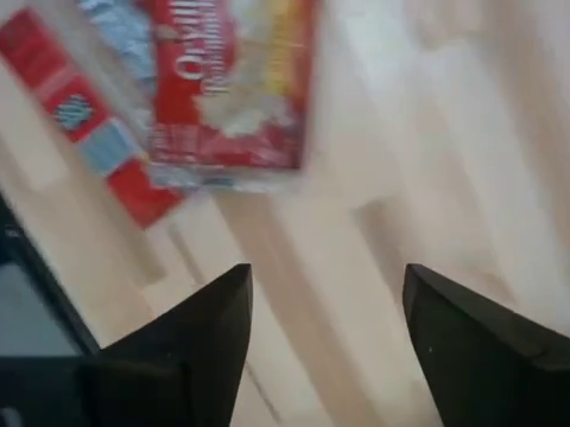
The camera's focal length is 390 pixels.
How far from the spot at (x=393, y=263) is the bag near (x=230, y=96) (cm)? Reply in plain English. -> As the crow flies, the bag near (x=230, y=96) to the spot at (x=393, y=263) is 16.5 centimetres.
